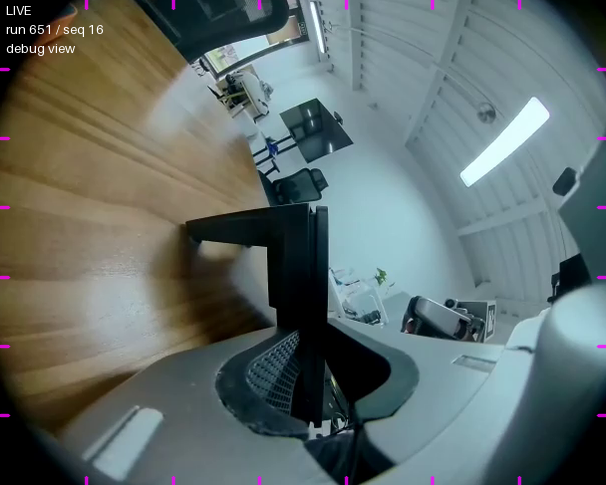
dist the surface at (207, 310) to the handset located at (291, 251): 74mm
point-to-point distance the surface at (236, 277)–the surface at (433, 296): 2299mm
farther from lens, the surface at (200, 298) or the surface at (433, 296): The surface at (433, 296)
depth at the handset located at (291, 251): 80mm
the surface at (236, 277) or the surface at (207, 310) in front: The surface at (207, 310)
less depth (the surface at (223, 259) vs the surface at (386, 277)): The surface at (223, 259)
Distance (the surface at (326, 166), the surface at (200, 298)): 2190mm
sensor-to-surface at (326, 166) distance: 1944mm
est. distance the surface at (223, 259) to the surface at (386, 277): 1360mm
